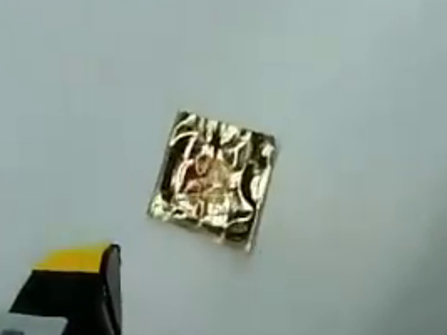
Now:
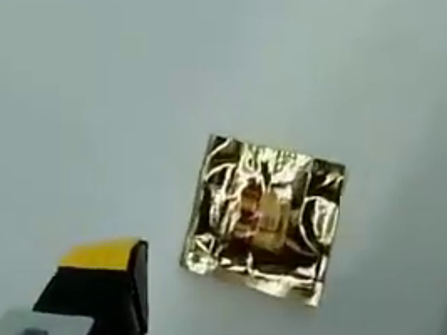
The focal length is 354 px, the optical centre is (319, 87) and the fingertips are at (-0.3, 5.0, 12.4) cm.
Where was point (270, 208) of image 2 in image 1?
[218, 170]
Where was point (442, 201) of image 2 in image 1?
[362, 176]
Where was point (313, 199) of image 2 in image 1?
[251, 164]
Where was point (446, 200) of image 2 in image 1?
[365, 175]
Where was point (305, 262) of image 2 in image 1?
[242, 214]
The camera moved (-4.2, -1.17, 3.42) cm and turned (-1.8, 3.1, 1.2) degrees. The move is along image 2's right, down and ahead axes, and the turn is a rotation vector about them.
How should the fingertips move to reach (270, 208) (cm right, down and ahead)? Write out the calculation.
Same point in image 1: (218, 170)
Lens distortion: small
With the camera's turn undone = (218, 170) rotated by (1.8, -3.1, -1.2) degrees = (199, 162)
Parallax in x = 199 − 270 = -71 px
Pixels from centre = 199 − 319 = -120 px
Depth = (focal length × move right − pixels from centre × move ahead) ÷ parallax = (354 × (-4.2) − (-120) × 3.42) ÷ (-71) = (-1486.8 − (-410.4)) ÷ (-71) = -1076.4 ÷ (-71) = 15.2 cm
Right of the camera ≈ -2.2 cm
Down from the camera ≈ 5.4 cm
Offset = (right, down, depth) − fingertips = (-2.2, 5.4, 15.2) − (-0.3, 5.0, 12.4) = (-1.9, 0.4, 2.8) cm
If I closed now, would that point be between the fingertips? no
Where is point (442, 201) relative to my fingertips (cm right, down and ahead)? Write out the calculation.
Same point in image 1: (362, 176)
Lens distortion: too large to triangulate
Depth ≈ 14.4 cm
Right of the camera ≈ 5.4 cm
Down from the camera ≈ 5.0 cm
Offset = (right, down, depth) − fingertips = (5.4, 5.0, 14.4) − (-0.3, 5.0, 12.4) = (5.7, 0.0, 2.0) cm
If I closed now, would that point be between the fingertips? no
